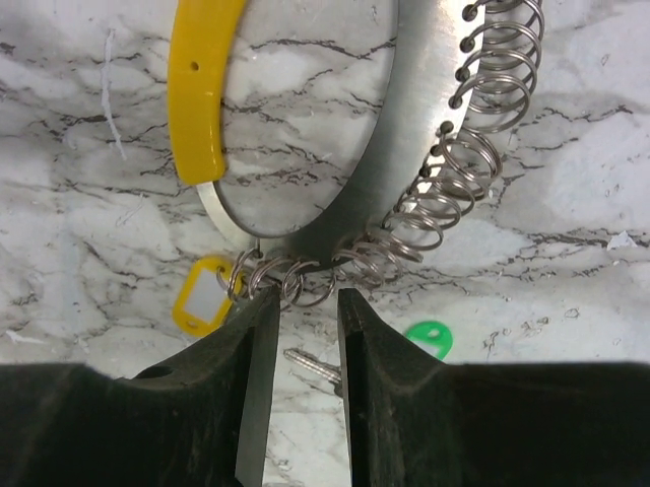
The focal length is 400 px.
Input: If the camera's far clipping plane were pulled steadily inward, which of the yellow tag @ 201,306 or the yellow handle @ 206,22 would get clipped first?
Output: The yellow tag.
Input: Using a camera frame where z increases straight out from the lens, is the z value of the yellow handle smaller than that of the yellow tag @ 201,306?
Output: Yes.
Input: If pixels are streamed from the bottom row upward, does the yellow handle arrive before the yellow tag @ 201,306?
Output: No.
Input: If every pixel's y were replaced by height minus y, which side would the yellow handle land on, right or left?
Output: Left.
